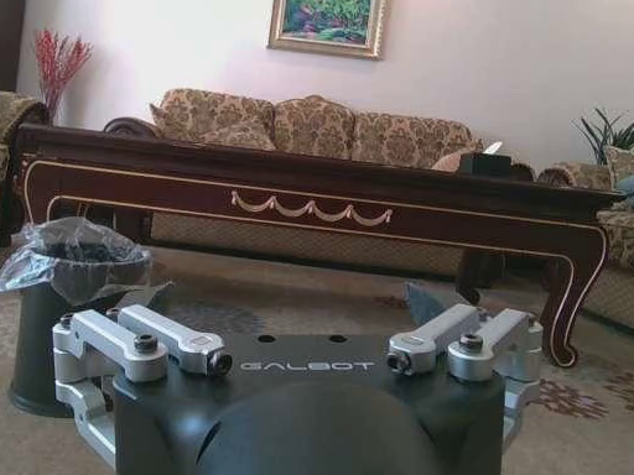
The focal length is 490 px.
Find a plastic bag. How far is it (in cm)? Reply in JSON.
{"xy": [69, 264], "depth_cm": 80.2}
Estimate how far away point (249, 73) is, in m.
3.495
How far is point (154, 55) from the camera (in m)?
3.516
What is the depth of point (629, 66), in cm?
339.6
